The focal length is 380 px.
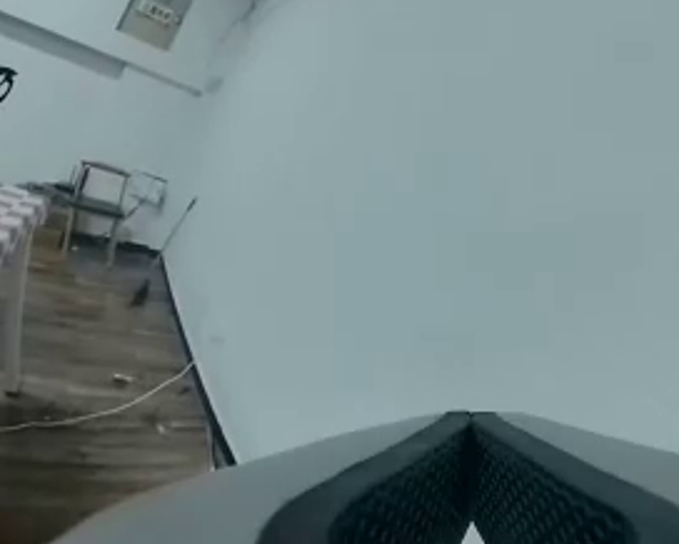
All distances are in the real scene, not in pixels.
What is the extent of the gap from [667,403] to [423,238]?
0.55 metres

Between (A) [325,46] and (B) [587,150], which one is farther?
(A) [325,46]

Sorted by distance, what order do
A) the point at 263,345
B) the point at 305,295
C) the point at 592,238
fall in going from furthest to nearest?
the point at 263,345
the point at 305,295
the point at 592,238

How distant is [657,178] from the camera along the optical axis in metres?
0.39

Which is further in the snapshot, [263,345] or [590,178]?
[263,345]

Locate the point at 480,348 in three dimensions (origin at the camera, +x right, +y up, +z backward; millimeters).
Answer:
(237, -137, -622)

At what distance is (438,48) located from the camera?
2.781 feet

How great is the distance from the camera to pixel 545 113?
0.57 metres

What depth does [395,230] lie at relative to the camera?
0.86 metres

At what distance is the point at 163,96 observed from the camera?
295.2 centimetres

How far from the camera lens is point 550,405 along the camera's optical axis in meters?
0.50

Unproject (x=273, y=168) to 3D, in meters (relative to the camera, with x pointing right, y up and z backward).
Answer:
(-0.277, 0.411, -1.542)

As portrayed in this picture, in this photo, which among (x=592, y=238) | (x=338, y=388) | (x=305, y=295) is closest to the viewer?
(x=592, y=238)

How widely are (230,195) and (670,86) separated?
1873mm

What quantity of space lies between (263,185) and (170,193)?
1.93 m

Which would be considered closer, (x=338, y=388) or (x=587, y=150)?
(x=587, y=150)

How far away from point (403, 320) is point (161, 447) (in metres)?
1.18

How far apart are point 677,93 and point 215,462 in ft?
5.76

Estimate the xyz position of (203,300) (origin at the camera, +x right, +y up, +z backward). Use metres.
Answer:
(-0.688, -0.148, -1.983)

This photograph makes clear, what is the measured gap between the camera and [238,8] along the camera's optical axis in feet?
9.55

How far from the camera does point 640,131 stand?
418 mm

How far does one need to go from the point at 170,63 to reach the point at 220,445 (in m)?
2.83

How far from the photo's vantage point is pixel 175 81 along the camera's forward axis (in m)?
2.94
